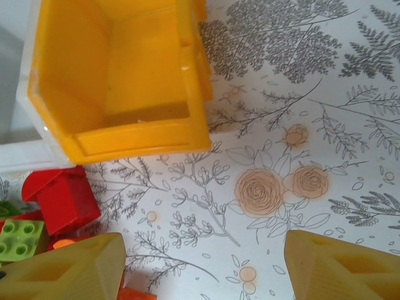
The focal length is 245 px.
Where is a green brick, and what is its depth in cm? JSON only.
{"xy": [22, 237], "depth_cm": 19.8}
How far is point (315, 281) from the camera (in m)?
0.071
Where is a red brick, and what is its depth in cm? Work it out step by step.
Position in the image: (62, 196)
Edges: (47, 170), (71, 232)
Size in pixels = √((71 − 47)² + (232 − 170)²) = 66 px
Physical size ≈ 6.0 cm
Distance from the camera = focal length × physical size ÷ size in pixels = 245 × 6.0 ÷ 66 = 22.3 cm
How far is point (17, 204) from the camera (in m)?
0.255
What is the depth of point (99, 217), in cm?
23.1
